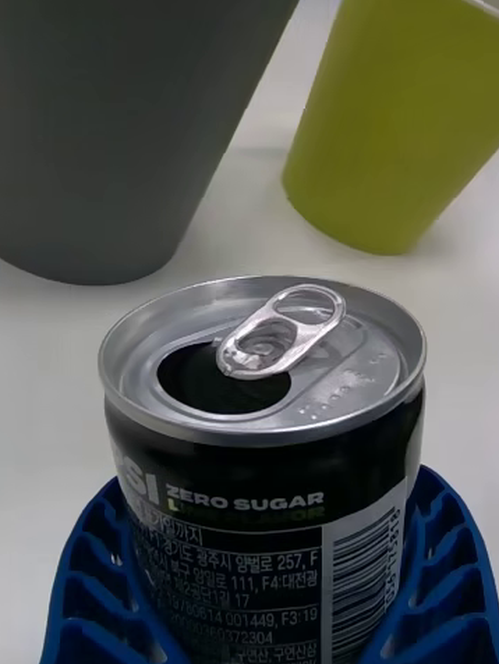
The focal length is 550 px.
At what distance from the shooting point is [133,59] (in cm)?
24.4

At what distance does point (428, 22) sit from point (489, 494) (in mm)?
327

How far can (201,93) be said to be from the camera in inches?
10.69

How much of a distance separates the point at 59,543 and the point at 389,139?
35.8 cm

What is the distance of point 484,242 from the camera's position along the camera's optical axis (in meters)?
0.609

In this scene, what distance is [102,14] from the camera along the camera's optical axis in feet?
0.741

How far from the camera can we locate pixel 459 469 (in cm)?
38.1

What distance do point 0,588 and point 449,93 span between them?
40.3cm

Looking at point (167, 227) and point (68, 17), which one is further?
point (167, 227)

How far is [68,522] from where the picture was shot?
277mm

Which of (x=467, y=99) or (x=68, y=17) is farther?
(x=467, y=99)

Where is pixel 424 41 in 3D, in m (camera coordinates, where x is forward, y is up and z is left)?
(0.360, 0.204, -0.122)

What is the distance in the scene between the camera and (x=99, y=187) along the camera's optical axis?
30.7cm

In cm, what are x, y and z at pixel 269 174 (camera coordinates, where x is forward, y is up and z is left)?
(54.4, 16.0, -2.1)

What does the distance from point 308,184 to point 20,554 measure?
1.210ft

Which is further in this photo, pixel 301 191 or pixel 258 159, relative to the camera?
pixel 258 159

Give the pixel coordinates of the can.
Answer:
(266, 468)

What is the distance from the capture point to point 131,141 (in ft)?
0.929
